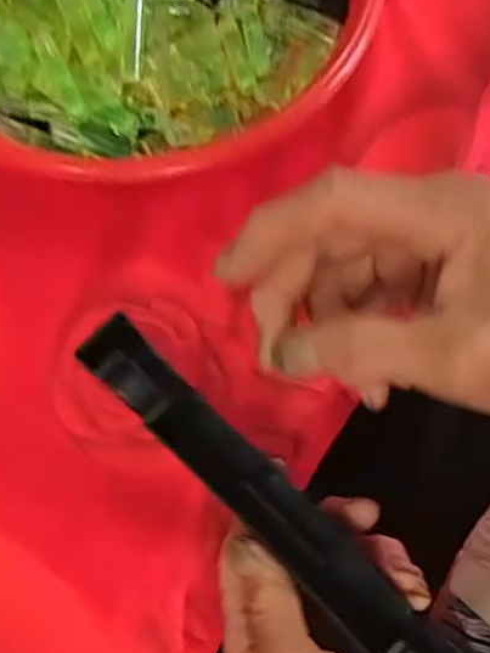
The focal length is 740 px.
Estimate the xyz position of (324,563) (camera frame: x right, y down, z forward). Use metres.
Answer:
(0.030, 0.092, 0.273)

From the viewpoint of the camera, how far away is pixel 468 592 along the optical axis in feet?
0.908

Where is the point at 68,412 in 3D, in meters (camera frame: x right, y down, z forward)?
(-0.077, 0.041, 0.347)

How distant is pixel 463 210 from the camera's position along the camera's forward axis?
0.221 meters

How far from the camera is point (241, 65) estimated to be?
394 millimetres

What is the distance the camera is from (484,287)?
8.79 inches

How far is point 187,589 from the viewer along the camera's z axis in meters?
0.317

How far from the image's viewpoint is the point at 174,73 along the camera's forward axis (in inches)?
15.56

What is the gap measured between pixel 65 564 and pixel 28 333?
108mm

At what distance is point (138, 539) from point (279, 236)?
0.163 m

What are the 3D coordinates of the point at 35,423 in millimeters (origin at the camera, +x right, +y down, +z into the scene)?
(-92, 46, 347)

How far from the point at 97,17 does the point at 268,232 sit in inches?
8.44

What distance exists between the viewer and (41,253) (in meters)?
0.372

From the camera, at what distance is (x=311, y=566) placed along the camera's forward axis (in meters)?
0.269

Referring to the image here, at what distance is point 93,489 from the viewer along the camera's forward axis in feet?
1.094

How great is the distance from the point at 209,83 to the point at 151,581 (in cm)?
24.3
